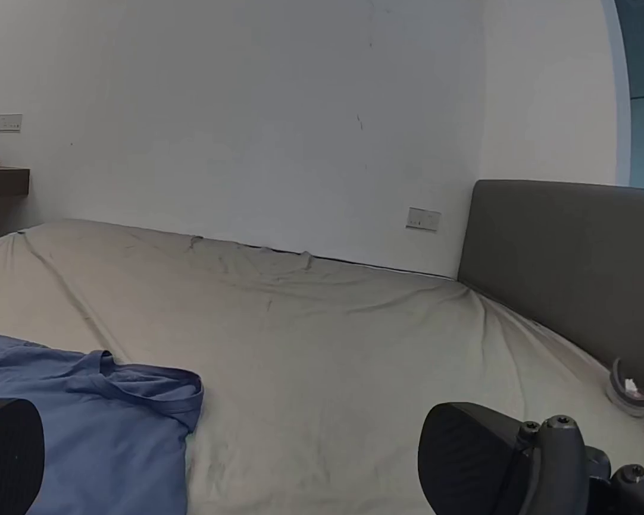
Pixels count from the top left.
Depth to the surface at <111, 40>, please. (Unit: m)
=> 1.16 metres
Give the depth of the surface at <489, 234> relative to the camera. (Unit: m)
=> 1.45 metres
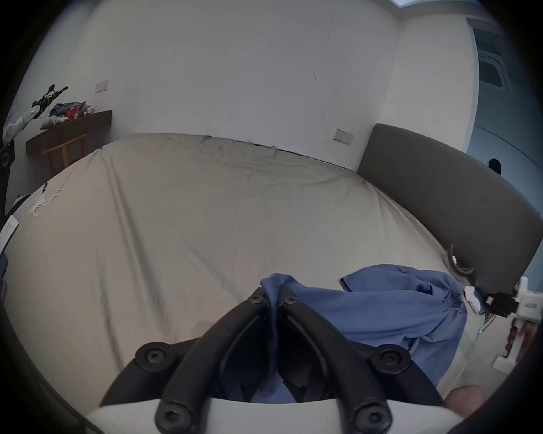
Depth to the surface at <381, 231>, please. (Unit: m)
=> 0.50 metres
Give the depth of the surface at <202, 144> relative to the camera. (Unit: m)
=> 0.86 metres
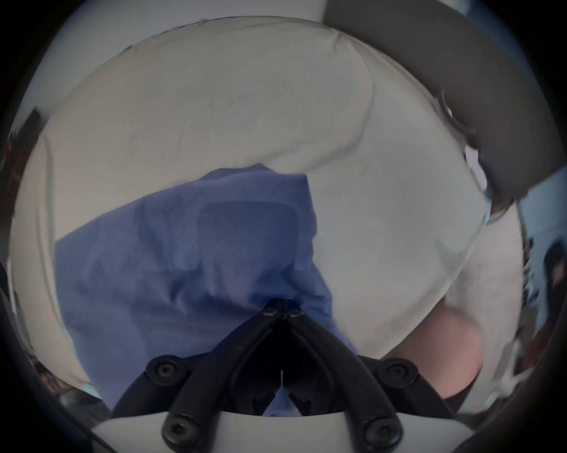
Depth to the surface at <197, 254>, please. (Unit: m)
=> 0.10 metres
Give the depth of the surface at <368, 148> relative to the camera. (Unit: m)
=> 0.16 metres
